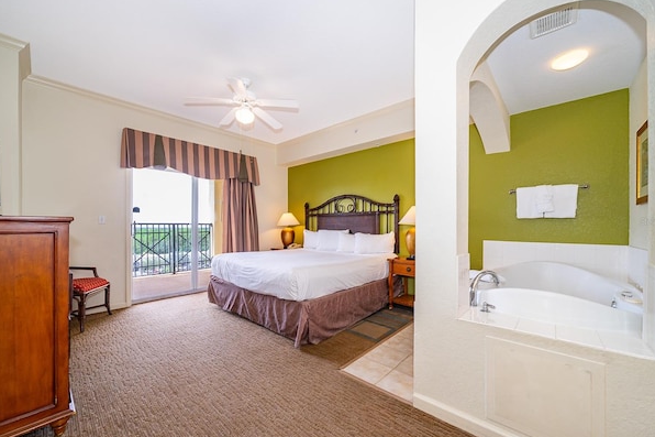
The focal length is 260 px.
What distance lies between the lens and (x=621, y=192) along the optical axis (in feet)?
8.06

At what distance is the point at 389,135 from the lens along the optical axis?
382 cm

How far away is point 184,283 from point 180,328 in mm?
2315

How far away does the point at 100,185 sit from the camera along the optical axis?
3.40 m

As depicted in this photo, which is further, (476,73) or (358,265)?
(358,265)

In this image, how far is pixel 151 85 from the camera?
3129 millimetres

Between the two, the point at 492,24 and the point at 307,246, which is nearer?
the point at 492,24

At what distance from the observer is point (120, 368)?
2031 millimetres

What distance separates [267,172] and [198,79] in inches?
97.3

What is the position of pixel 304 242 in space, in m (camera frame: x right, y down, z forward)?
(-0.42, 0.45, 4.84)

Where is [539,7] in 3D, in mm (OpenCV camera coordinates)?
(1051, -1048, 1326)

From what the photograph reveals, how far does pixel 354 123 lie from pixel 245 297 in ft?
9.91

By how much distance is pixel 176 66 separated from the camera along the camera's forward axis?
9.04 feet

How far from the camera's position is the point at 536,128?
9.54 ft

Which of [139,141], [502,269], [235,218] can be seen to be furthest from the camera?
[235,218]

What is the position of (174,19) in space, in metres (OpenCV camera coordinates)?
(-1.22, -1.58, 2.12)

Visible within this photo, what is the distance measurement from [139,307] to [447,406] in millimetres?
3840

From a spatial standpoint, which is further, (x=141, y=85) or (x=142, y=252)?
(x=142, y=252)

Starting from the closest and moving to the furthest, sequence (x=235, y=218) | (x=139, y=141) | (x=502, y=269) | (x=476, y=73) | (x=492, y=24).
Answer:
1. (x=492, y=24)
2. (x=476, y=73)
3. (x=502, y=269)
4. (x=139, y=141)
5. (x=235, y=218)

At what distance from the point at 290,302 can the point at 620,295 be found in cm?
251

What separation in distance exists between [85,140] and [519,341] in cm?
470

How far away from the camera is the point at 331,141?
454 centimetres

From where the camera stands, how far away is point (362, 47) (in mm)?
2483
